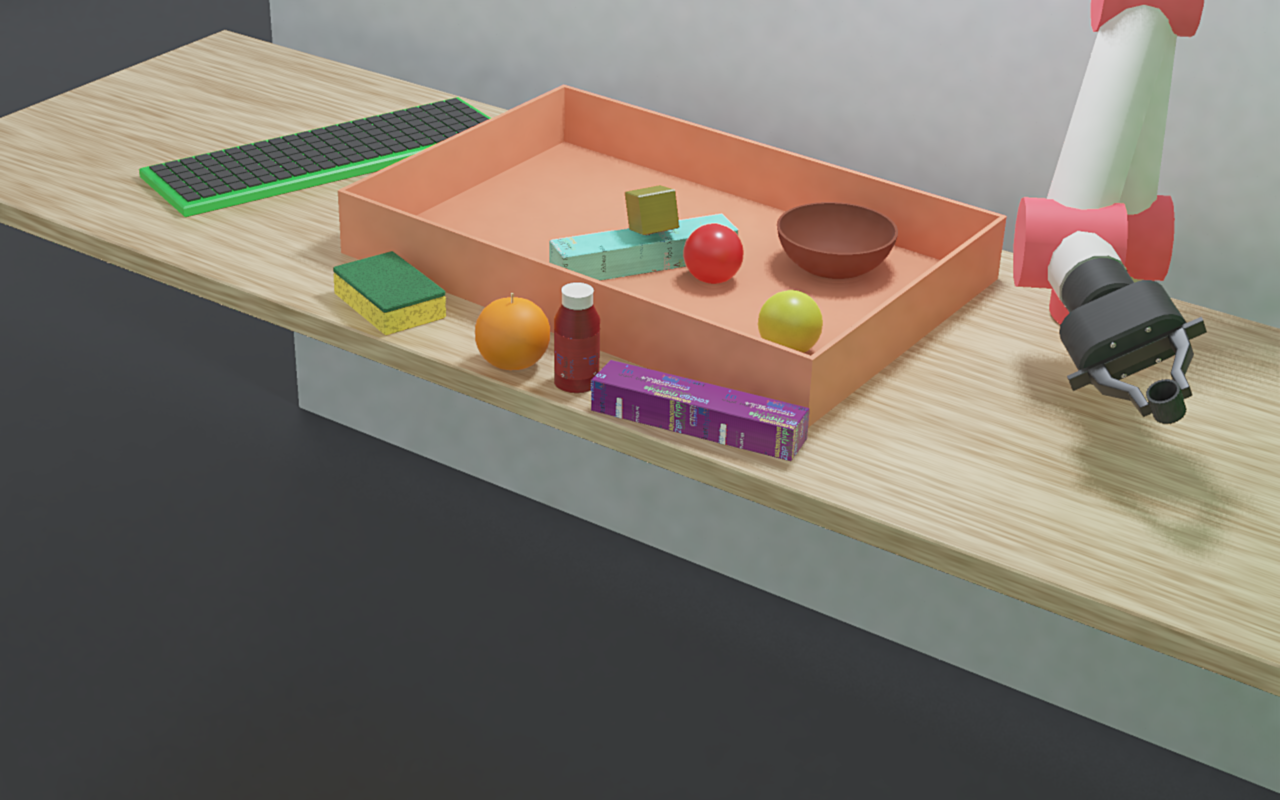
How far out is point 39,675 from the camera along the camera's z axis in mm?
2553

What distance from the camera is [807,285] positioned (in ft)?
6.875

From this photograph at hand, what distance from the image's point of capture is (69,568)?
275.9cm

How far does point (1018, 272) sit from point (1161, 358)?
18.6 cm

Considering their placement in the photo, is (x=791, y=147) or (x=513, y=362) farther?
(x=791, y=147)

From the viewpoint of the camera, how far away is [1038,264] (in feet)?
6.151

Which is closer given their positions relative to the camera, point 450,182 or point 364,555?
point 450,182

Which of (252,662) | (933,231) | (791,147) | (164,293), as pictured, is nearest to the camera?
(933,231)

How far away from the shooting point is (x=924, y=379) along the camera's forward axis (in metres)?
1.933

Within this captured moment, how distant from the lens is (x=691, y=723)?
2504 millimetres

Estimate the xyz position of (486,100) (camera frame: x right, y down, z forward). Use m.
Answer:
(-0.210, -0.409, 2.661)

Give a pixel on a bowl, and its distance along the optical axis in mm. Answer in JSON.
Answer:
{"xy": [836, 235], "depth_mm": 2168}

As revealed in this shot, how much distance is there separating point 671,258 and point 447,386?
0.313 metres

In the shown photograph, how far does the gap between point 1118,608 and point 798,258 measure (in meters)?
0.614

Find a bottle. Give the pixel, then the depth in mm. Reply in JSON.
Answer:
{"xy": [576, 340], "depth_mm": 1861}

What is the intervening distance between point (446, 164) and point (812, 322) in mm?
537

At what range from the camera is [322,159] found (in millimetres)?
2315

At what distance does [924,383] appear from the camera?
1926mm

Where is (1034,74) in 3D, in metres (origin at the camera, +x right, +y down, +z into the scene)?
(0.445, -0.367, 2.195)
